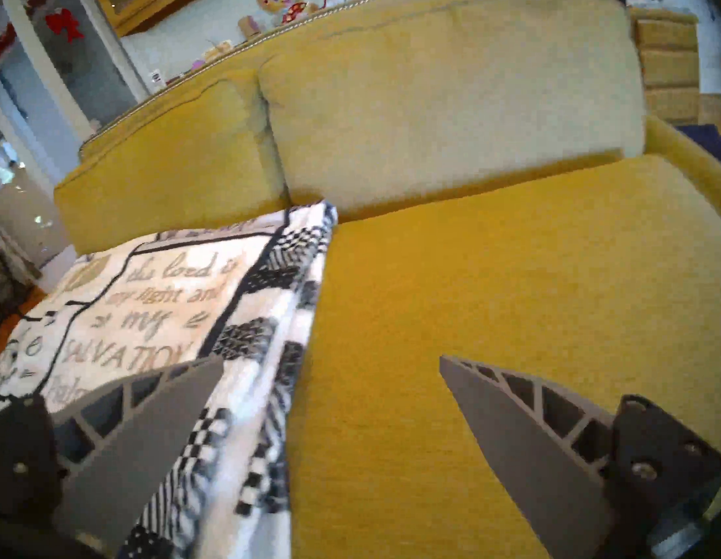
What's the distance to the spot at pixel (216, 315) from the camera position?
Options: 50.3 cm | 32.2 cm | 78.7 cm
32.2 cm
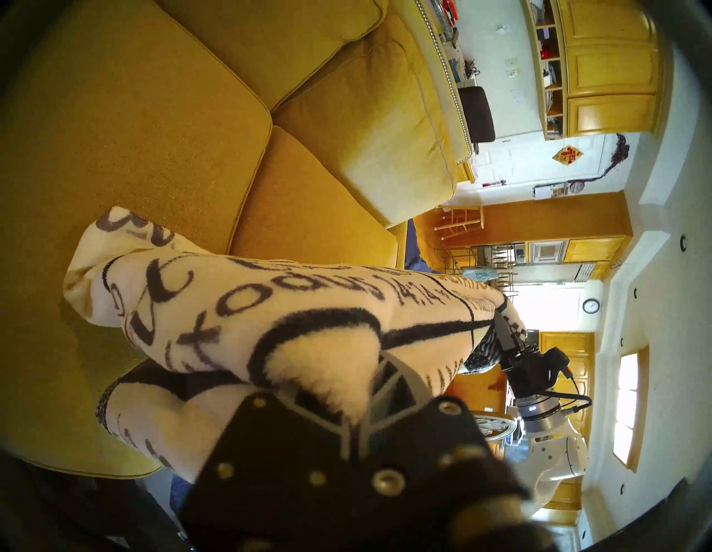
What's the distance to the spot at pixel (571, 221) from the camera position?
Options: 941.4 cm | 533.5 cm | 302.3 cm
302.3 cm
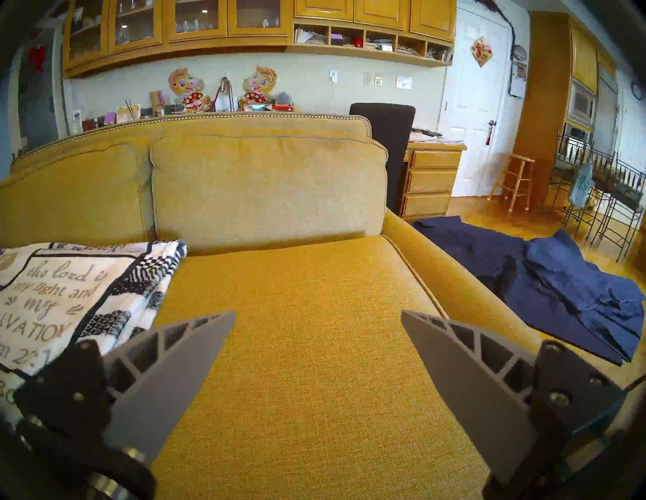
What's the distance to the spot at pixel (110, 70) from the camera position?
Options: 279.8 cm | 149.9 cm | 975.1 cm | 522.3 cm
149.9 cm
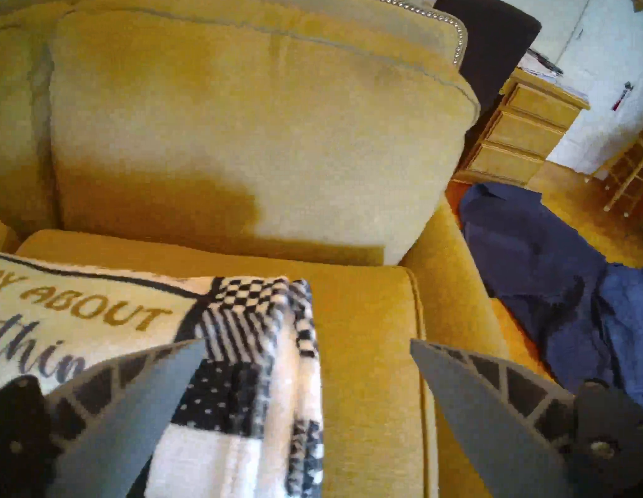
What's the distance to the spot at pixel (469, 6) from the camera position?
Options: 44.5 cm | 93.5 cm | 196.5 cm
93.5 cm
